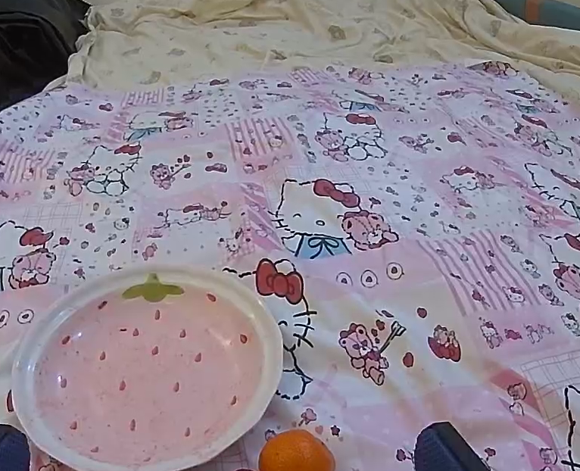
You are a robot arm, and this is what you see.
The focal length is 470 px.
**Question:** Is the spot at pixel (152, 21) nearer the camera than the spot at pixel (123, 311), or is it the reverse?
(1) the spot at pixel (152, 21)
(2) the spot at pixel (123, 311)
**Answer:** 2

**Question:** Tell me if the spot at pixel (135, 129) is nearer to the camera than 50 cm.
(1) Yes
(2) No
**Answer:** 2

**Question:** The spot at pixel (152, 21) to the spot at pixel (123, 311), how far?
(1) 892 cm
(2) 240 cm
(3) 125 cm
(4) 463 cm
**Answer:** 3

